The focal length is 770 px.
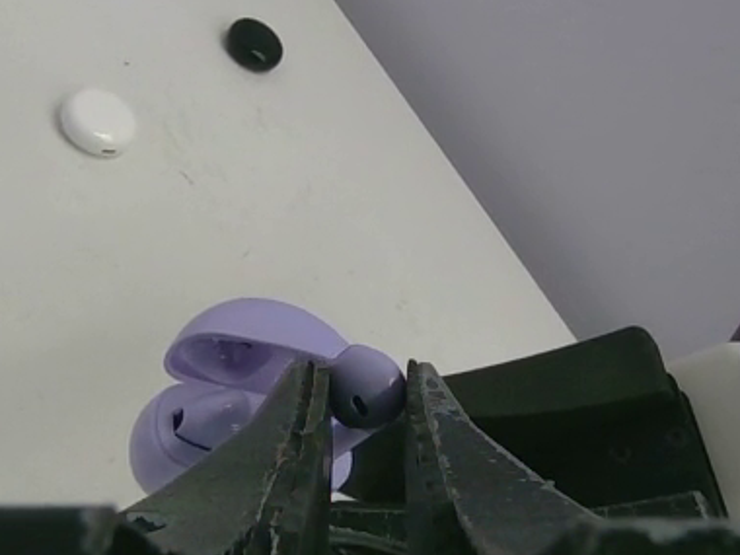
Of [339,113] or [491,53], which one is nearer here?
[339,113]

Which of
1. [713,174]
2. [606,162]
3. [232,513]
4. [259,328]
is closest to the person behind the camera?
[232,513]

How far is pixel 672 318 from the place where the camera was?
706 mm

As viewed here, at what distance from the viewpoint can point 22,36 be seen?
1.690 feet

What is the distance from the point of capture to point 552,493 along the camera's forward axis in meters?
0.085

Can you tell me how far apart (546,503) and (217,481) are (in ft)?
0.120

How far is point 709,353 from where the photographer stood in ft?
0.704

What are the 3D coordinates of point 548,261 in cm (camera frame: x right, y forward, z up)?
(17.5, 75.0, 1.5)

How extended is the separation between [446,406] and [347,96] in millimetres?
614

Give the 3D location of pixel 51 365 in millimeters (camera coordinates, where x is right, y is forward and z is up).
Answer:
(-174, 414, -48)

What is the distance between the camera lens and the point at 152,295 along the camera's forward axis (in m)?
0.474

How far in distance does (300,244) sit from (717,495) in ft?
1.370

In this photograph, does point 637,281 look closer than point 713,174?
No

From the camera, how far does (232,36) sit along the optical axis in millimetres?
631

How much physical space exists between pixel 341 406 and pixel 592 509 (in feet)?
0.293

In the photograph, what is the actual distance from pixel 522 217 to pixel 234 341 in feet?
2.047

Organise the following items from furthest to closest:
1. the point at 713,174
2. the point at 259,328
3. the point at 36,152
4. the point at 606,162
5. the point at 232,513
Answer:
1. the point at 606,162
2. the point at 713,174
3. the point at 36,152
4. the point at 259,328
5. the point at 232,513

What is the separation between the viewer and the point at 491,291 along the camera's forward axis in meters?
0.680

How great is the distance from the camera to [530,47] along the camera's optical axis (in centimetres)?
70.8

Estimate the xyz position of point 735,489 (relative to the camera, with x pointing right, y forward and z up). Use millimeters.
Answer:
(93, 192, -54)

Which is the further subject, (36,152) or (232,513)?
(36,152)

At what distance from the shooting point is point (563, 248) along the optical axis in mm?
749

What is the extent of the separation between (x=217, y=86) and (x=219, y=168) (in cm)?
8.3
